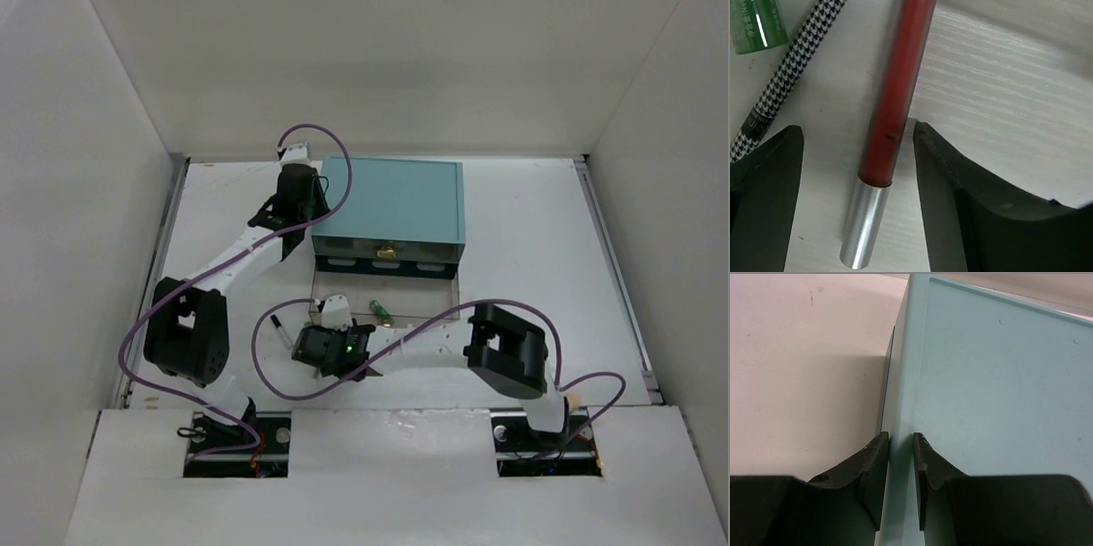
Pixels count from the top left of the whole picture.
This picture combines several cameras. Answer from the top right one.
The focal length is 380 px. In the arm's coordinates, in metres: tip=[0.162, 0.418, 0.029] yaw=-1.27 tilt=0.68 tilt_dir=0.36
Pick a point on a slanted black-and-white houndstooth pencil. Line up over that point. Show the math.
Slanted black-and-white houndstooth pencil: pixel (816, 32)
Spot straight below the gripper: (858, 130)
Error right in the picture ≈ -0.014 m
Error up in the picture ≈ 0.039 m
Picture right, in the arm's axes = (cos(yaw), sin(yaw)) = (cos(-1.27), sin(-1.27)) = (0.296, -0.955)
Picture up, in the arm's axes = (-sin(yaw), cos(yaw)) = (0.955, 0.296)
Move = error right × picture right + error up × picture up = -0.014 × (0.296, -0.955) + 0.039 × (0.955, 0.296) = (0.033, 0.025) m
Target = tip + move = (0.162, 0.418) + (0.033, 0.025) = (0.195, 0.443) m
Length of the move = √(0.033² + 0.025²) = 0.041 m
Lined up to begin with (within 0.02 m)? 0.041 ≥ 0.02, so no
